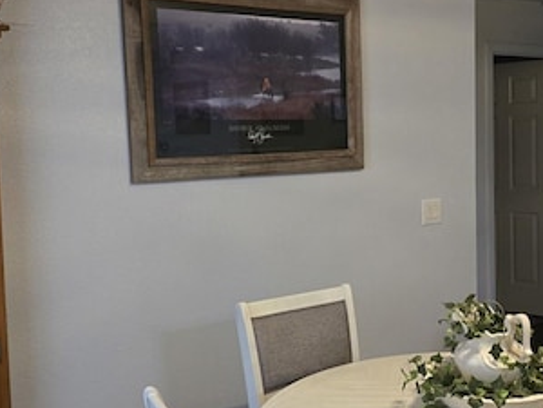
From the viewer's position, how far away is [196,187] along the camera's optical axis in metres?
2.80

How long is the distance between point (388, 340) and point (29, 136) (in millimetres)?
1736

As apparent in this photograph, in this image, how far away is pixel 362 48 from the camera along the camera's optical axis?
124 inches

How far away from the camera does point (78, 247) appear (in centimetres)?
261

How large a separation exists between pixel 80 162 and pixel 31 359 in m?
0.67

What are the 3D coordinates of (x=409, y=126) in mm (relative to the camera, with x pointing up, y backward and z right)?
(353, -3296, 628)

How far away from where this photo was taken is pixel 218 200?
285 centimetres

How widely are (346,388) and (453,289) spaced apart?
1612 millimetres

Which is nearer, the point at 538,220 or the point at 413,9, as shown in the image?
the point at 413,9

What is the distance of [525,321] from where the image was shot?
172 centimetres

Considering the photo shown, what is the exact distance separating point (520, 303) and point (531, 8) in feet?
7.14

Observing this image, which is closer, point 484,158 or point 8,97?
point 8,97

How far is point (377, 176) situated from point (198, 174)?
85cm

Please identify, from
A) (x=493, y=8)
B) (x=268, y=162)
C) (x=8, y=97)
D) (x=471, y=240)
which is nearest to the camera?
(x=8, y=97)

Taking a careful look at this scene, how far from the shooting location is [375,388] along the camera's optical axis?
2014mm

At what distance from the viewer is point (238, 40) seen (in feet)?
9.33

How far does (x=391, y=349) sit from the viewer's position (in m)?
3.33

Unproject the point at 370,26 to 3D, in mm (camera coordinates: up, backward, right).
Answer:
(765, -3151, 427)

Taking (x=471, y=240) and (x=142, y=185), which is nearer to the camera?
(x=142, y=185)

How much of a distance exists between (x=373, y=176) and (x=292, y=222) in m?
0.45

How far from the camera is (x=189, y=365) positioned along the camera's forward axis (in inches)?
112

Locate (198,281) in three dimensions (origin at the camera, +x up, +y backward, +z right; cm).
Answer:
(-29, -283, -27)

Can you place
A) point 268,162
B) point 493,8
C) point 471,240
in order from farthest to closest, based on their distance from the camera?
point 493,8, point 471,240, point 268,162
